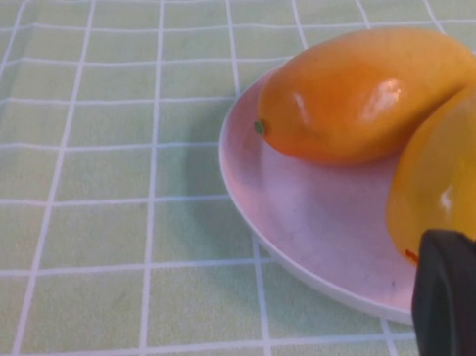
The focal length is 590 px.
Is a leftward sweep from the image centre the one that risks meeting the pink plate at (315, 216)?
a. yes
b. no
b

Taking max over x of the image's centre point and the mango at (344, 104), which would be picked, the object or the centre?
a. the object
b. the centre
a

